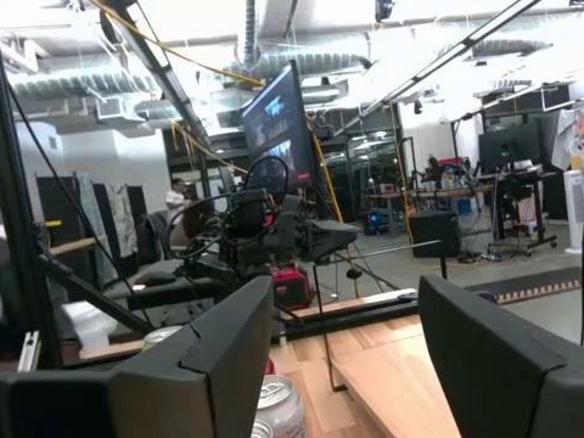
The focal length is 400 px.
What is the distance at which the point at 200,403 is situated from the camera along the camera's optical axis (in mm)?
58

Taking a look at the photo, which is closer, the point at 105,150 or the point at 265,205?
the point at 265,205

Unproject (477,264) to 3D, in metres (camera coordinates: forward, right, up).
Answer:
(3.982, 1.921, -0.472)

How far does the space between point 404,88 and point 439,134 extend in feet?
2.440

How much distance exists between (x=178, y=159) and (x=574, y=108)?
182.60 inches

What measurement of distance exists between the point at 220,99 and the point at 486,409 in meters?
5.060

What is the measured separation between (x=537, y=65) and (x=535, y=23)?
508 mm

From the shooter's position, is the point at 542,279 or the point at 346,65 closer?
the point at 542,279

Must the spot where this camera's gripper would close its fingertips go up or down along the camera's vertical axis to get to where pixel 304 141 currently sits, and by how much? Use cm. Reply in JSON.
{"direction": "up", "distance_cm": 24.8}

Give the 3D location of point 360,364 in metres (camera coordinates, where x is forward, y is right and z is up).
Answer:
(0.516, 0.091, -0.192)

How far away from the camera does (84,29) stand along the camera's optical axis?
3.776 m

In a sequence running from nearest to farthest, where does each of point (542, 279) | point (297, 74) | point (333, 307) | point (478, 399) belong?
point (478, 399), point (333, 307), point (297, 74), point (542, 279)

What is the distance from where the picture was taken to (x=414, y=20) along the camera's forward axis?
13.884 feet

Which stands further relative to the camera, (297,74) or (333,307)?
(297,74)

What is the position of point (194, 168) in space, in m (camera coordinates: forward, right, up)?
(4.893, -1.184, 0.613)

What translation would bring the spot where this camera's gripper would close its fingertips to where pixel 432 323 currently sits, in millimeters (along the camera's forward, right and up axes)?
(-13, 18, -6)

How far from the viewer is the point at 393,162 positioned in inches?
198.71

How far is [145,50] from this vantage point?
3.289 meters

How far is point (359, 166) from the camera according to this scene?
5.088 meters

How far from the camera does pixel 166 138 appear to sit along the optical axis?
4894mm

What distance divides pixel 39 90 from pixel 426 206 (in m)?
4.465

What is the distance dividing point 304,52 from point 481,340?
15.488 ft

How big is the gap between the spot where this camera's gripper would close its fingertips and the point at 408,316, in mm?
730

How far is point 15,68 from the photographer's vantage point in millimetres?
3833

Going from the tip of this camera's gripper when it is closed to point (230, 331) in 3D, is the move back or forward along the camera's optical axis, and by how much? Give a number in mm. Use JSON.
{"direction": "back", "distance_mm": 35}

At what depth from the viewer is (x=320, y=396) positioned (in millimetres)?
540

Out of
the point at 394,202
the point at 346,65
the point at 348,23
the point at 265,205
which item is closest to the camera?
the point at 265,205
